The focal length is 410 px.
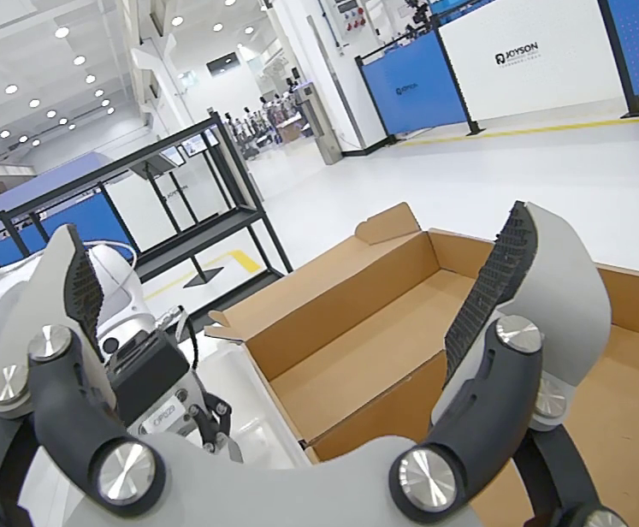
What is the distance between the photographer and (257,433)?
0.475m

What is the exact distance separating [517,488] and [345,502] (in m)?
0.331

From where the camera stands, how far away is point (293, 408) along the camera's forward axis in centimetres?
50.4

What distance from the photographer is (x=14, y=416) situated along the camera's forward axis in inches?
3.11

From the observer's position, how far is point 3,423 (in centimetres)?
7.9

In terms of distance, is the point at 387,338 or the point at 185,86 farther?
the point at 185,86

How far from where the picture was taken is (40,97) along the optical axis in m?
5.277

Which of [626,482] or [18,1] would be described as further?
[18,1]

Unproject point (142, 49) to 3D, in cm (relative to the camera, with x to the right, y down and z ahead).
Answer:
(-247.7, -287.5, 520.2)

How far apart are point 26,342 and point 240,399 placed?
1.414 ft

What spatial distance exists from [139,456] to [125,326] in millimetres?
373

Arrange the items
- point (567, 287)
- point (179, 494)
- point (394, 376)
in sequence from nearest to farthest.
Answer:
point (179, 494)
point (567, 287)
point (394, 376)

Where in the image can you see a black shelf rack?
(197, 185)

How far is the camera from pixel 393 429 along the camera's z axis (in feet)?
1.263

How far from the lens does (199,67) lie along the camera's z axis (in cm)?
544.6

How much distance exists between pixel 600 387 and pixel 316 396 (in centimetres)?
28.5

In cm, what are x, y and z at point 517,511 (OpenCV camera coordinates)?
(13.7, 17.4, 31.7)

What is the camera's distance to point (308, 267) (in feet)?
2.575
